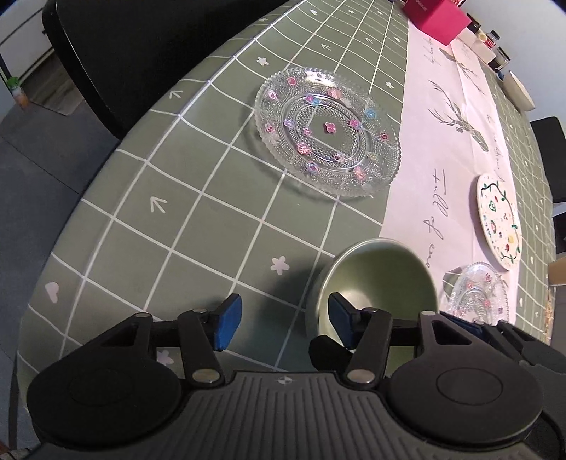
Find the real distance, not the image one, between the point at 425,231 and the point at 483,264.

9.7 centimetres.

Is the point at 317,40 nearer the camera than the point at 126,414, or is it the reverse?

The point at 126,414.

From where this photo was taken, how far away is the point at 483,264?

24.2 centimetres.

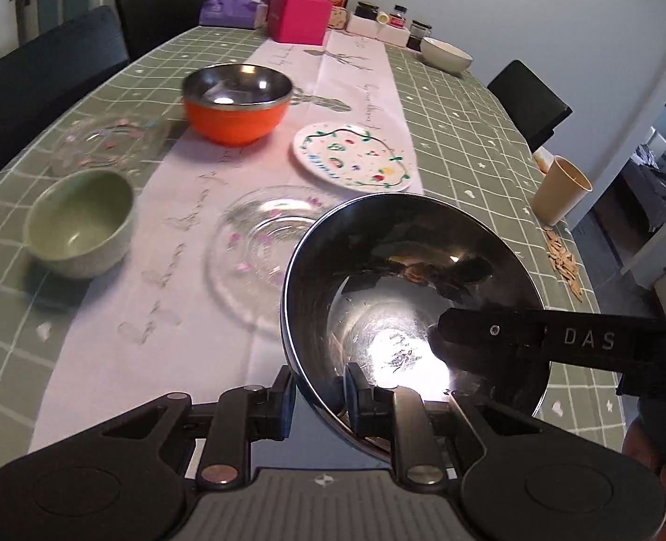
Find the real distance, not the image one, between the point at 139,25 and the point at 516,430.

84.8 centimetres.

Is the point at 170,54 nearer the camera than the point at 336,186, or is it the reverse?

The point at 336,186.

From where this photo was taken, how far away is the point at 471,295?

17.8 centimetres.

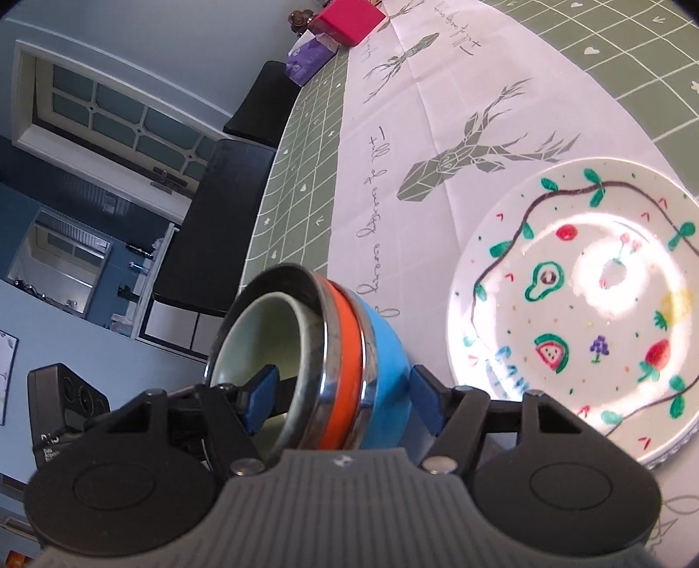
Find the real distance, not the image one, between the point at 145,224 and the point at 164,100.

101.4 centimetres.

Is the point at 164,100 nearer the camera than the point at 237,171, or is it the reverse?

The point at 237,171.

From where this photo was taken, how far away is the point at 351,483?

5.1 centimetres.

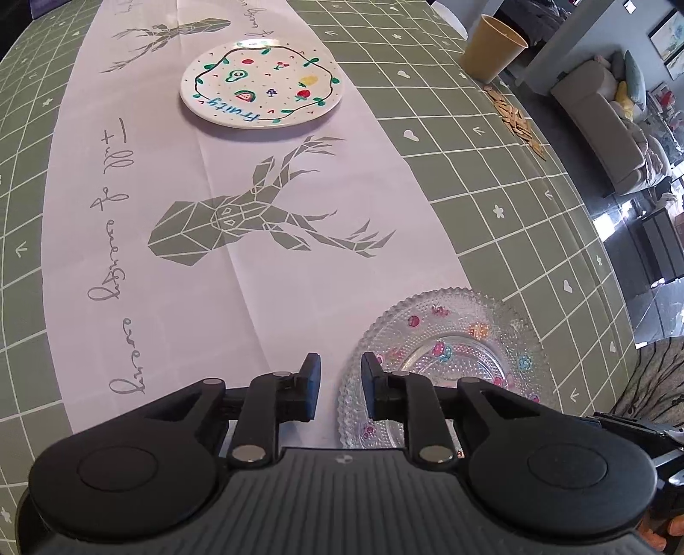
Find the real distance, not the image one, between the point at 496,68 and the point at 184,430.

47.4 centimetres.

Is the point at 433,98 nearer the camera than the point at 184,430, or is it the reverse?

The point at 184,430.

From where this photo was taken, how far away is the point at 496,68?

31.5 centimetres.

